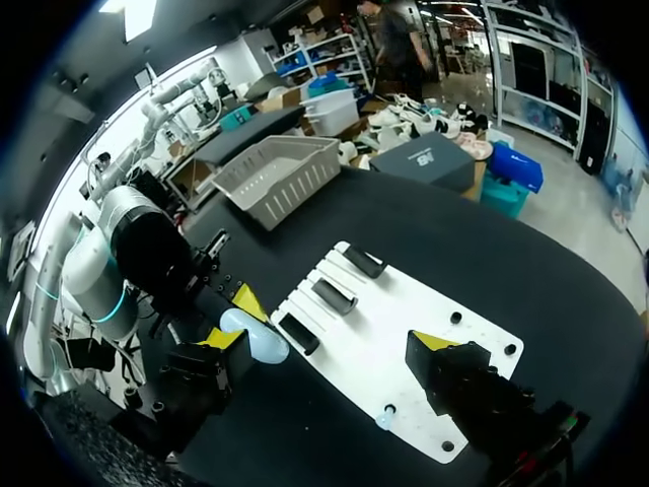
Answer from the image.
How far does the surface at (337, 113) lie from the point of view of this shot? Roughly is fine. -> Approximately 142 centimeters
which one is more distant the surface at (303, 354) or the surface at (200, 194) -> The surface at (200, 194)
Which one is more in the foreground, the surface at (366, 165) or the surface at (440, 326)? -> The surface at (440, 326)
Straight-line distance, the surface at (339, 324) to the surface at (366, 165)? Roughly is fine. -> Approximately 68 centimeters
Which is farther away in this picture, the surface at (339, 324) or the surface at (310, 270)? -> The surface at (310, 270)
